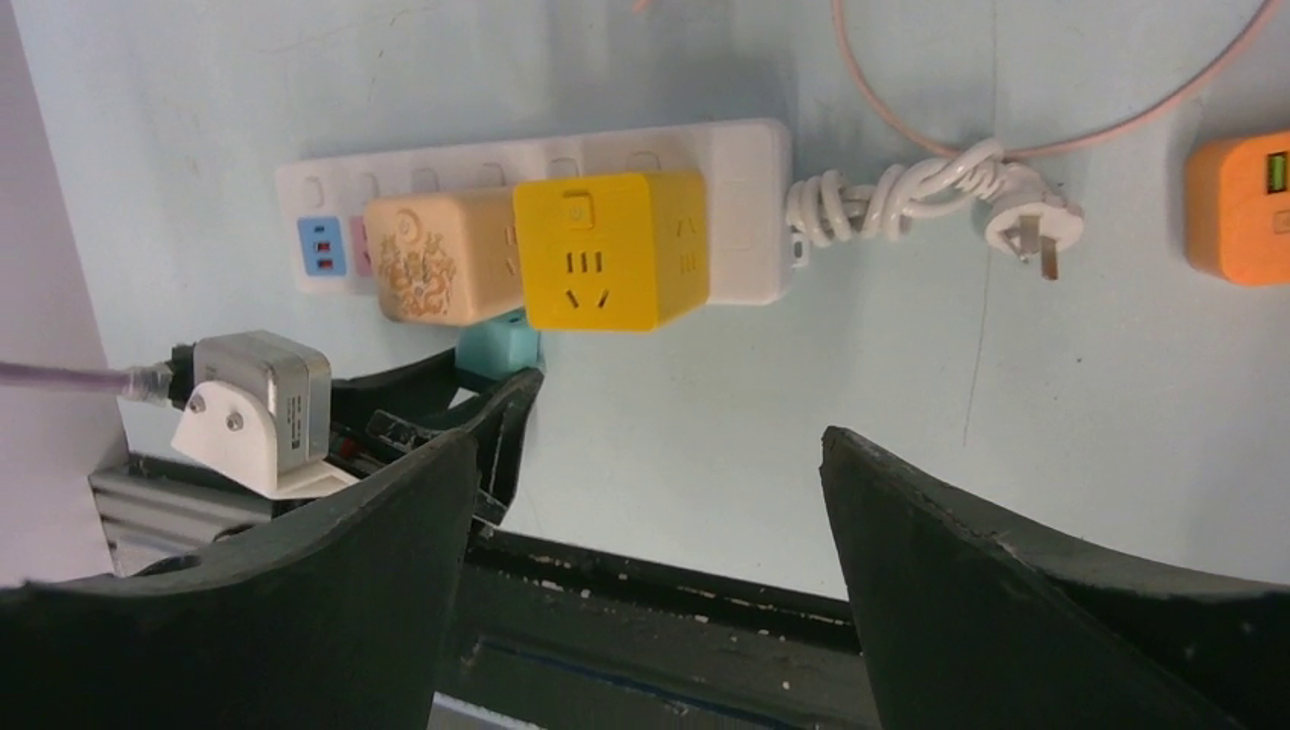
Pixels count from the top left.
Question: When passing the white power strip located at (737, 151) over to the beige cube plug located at (441, 234), does the object travel leftward in the photo?
Answer: Yes

Question: To check whether a tray fits between them, you run a ruler from the white power strip located at (737, 151) toward the beige cube plug located at (441, 234). Which way in the picture does it point, left or right?
Answer: Left

